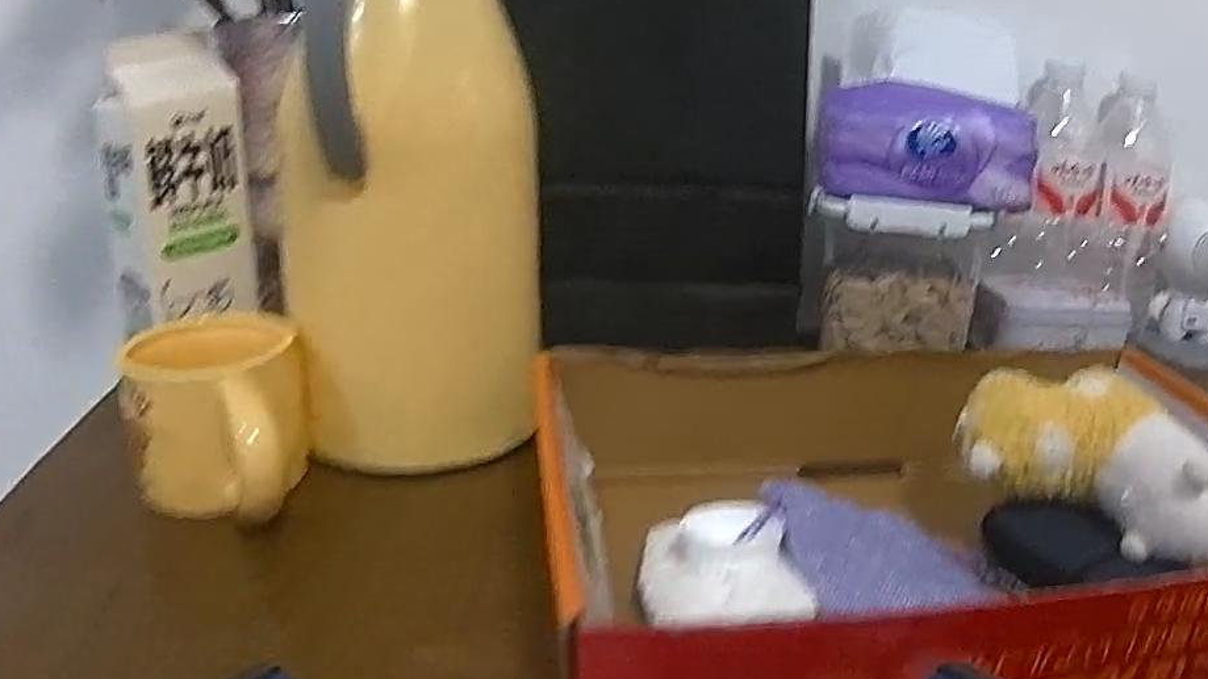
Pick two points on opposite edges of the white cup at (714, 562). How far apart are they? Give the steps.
Physical size ≈ 6.0 cm
Edge pixels: (639, 568), (786, 558)
Size in the image = √((786 - 639)² + (568 - 558)²) = 147 px
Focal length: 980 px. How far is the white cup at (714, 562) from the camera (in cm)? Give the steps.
Depth = focal length · physical size / size in the image = 980 · 6.0 / 147 = 40.0 cm
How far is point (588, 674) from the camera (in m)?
0.270
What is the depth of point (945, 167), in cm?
56.4
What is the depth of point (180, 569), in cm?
41.6
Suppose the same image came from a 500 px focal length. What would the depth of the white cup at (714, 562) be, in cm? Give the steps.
Depth = focal length · physical size / size in the image = 500 · 6.0 / 147 = 20.4 cm
